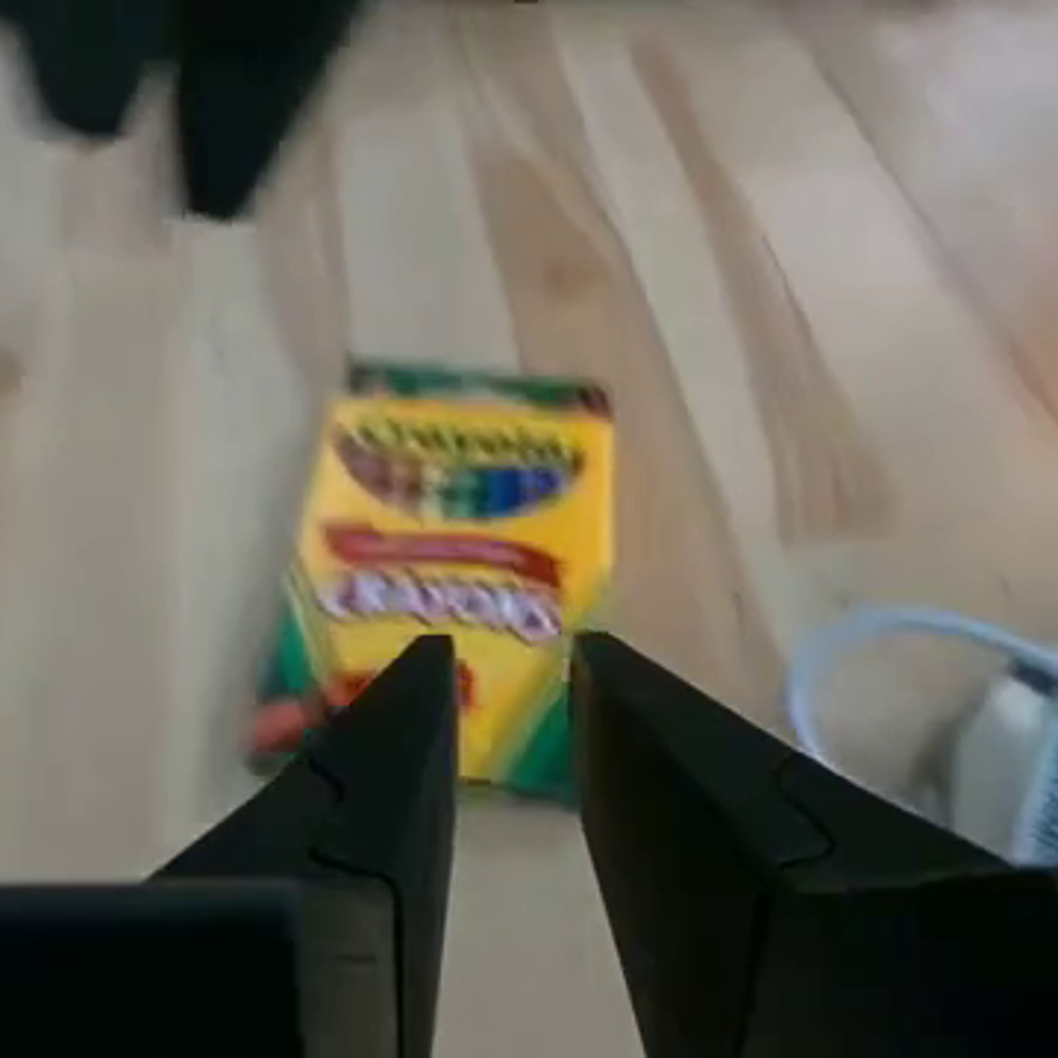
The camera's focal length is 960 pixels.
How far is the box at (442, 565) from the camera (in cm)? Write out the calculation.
Real span ≈ 6.8 cm
Edges: (298, 540), (605, 595)
Span in pixels = √((605 - 298)² + (595 - 540)²) = 312 px
Depth = focal length · real span / span in pixels = 960 · 6.8 / 312 = 20.9 cm
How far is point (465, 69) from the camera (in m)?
0.36
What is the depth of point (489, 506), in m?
0.22
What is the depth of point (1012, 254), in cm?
29.4
